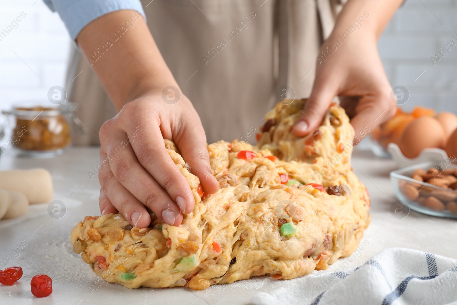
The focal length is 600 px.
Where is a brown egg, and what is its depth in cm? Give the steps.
Position in the image: (422, 136)
Opposite edges: (400, 148), (441, 125)
Size in the image = sqrt((441 - 400)**2 + (148 - 125)**2) = 47 px
Actual size ~ 5.9 cm
Distance = focal length * actual size / size in the image = 600 * 5.9 / 47 = 75.3 cm
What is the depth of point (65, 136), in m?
0.819
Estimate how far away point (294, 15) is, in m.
0.749
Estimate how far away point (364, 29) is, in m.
0.644
